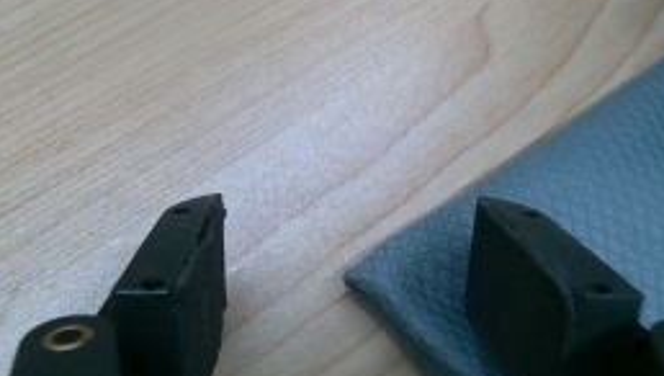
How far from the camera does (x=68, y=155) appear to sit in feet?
0.401

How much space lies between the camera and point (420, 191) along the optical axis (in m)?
0.126

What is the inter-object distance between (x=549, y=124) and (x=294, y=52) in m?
0.064

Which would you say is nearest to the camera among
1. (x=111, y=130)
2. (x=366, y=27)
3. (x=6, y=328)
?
(x=6, y=328)

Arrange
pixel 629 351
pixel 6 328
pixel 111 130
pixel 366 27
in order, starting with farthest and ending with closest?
pixel 366 27, pixel 111 130, pixel 6 328, pixel 629 351

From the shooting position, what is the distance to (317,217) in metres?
0.121

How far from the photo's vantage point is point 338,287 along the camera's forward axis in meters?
0.115

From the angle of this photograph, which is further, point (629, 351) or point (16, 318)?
point (16, 318)

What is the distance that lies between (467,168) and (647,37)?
66mm

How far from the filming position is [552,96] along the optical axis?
0.141m

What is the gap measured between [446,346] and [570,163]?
4.4 cm

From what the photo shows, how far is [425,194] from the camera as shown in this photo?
12.6cm

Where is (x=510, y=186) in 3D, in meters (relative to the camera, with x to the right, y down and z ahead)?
(0.034, 0.000, 0.109)

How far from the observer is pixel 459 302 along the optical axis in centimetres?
9.8

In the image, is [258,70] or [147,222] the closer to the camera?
[147,222]

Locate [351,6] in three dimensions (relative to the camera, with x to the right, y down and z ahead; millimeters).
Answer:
(5, -47, 149)

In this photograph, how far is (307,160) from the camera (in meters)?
0.127

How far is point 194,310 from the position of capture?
76mm

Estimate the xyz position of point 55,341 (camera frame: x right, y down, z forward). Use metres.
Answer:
(-0.033, 0.018, 0.063)

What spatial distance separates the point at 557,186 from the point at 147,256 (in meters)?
0.077

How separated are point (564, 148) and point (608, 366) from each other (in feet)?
0.187

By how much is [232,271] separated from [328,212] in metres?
0.024

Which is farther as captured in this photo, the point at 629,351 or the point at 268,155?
the point at 268,155
